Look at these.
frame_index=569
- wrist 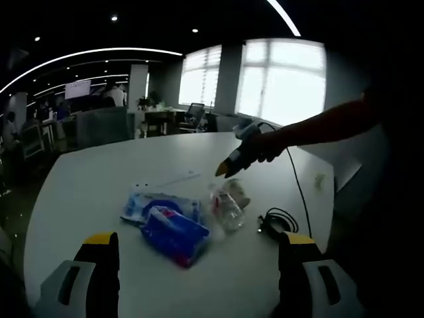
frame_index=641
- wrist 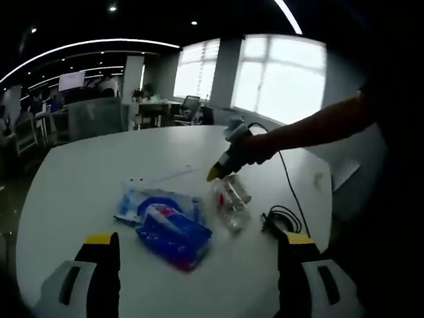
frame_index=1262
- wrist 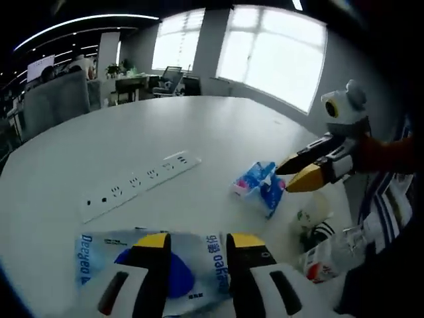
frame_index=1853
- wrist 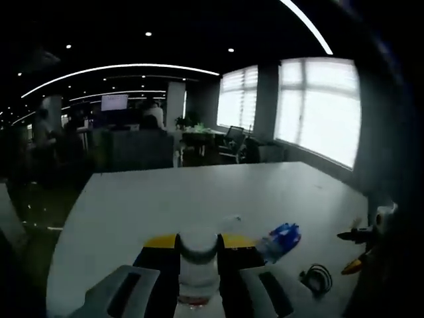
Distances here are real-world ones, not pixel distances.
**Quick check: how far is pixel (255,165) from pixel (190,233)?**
1054 millimeters

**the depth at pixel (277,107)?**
2232 millimeters

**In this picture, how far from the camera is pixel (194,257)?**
85 millimeters

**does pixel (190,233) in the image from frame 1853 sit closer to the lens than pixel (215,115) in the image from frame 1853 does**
yes

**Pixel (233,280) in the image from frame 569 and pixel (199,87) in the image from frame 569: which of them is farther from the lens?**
pixel (199,87) in the image from frame 569

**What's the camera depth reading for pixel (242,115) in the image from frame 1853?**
3211 millimeters

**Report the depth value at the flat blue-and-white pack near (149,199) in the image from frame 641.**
332 millimeters

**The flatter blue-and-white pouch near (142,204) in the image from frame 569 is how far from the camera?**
357 millimeters

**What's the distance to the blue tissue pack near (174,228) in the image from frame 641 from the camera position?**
247 millimeters

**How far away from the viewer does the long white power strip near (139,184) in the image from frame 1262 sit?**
242 millimeters

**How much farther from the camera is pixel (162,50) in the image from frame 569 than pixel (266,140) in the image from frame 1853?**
507 millimeters

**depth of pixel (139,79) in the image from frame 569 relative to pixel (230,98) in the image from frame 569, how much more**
1441 millimeters

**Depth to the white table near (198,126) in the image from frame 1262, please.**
470 millimeters

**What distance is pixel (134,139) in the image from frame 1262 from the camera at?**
350 millimeters

